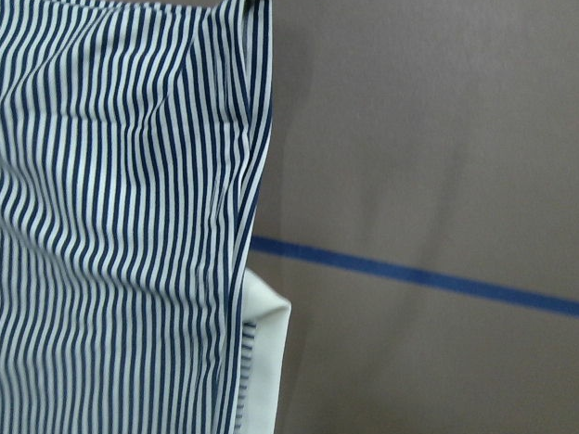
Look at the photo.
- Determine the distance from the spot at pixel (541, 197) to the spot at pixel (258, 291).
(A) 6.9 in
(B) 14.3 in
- A
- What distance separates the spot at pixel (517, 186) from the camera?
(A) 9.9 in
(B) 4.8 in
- A
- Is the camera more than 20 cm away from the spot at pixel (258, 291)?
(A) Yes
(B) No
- A
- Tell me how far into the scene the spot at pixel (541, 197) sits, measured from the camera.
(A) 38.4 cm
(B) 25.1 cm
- B
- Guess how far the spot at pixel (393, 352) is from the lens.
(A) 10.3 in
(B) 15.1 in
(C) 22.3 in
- A
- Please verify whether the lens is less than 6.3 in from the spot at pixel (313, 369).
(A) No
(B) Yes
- A
